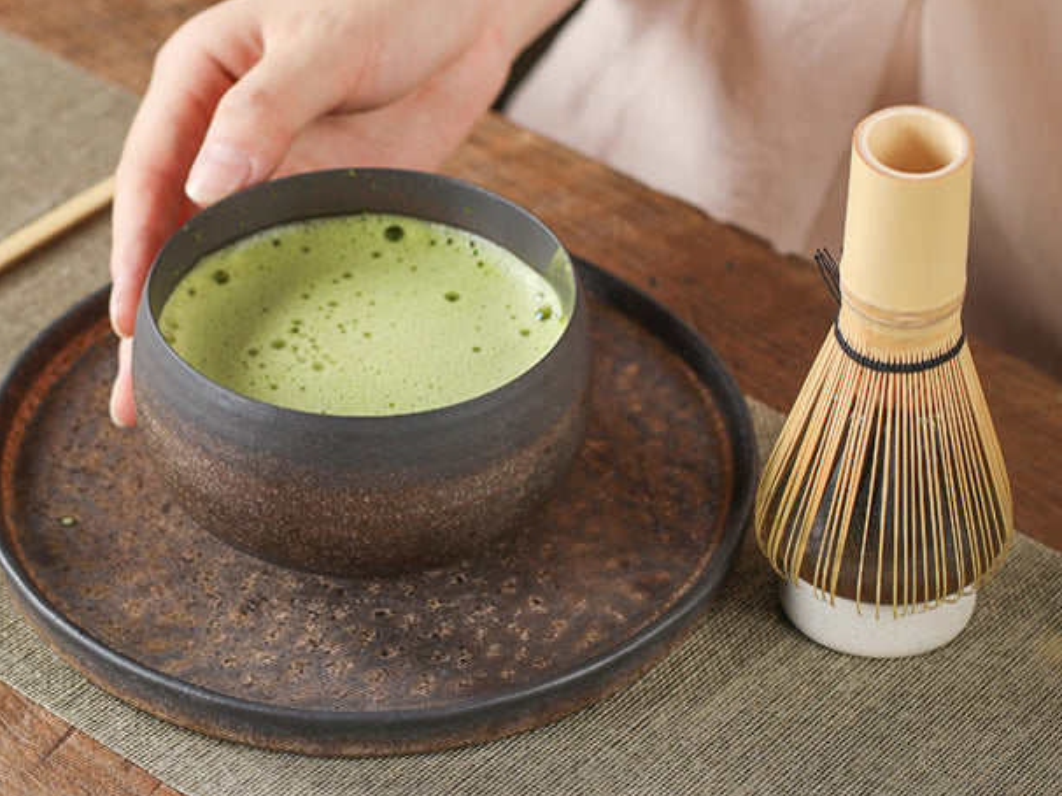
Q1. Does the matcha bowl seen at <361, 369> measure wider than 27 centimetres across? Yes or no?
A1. No.

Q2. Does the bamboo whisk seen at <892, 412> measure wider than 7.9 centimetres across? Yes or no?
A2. No.

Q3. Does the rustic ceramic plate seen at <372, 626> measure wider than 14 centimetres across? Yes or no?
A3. Yes.

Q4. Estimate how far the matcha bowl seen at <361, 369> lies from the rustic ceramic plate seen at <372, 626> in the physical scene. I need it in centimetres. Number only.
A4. 6.5

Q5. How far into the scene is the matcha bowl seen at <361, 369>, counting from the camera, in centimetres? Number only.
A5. 70.6

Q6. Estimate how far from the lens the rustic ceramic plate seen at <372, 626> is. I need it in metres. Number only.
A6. 0.700

